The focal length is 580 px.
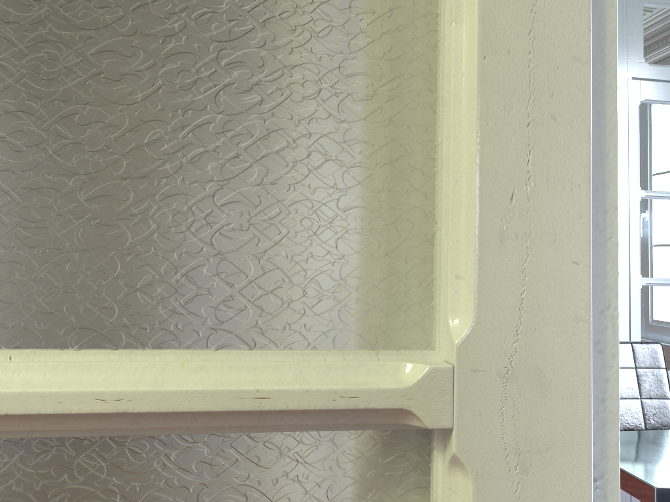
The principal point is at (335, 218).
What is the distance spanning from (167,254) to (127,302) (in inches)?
1.2

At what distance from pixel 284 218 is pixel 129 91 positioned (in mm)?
100

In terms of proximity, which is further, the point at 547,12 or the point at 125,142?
the point at 547,12

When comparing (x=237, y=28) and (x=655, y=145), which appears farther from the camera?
(x=655, y=145)

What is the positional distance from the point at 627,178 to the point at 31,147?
119 inches

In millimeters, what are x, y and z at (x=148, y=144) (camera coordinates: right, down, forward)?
(-94, -37, 291)

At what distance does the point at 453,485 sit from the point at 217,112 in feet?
0.75

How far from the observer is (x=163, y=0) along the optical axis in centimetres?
30

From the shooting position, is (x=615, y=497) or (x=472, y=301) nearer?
(x=472, y=301)

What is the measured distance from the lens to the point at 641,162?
2.88m

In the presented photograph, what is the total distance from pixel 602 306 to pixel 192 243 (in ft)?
0.74

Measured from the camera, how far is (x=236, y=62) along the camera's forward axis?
301mm

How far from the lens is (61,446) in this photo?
275mm

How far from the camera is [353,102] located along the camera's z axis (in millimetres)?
310

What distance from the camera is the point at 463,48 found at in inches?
12.4

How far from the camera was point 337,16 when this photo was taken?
0.31m

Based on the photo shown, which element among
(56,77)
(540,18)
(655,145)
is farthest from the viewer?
(655,145)

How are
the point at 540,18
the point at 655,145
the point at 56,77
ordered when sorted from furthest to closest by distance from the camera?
1. the point at 655,145
2. the point at 540,18
3. the point at 56,77

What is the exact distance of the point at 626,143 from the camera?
9.38ft

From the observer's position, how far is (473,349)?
296 mm

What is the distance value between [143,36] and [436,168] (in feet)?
0.55

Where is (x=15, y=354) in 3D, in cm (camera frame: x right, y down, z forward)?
(-15, 6, 27)

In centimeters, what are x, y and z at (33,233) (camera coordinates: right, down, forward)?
(-14, 1, 28)
